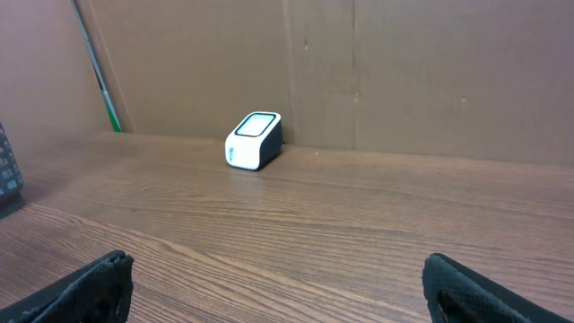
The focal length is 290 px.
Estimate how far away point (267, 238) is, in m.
0.404
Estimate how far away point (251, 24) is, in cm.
63.7
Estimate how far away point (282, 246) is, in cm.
38.5
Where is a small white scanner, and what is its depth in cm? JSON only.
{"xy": [254, 142], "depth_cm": 58.3}
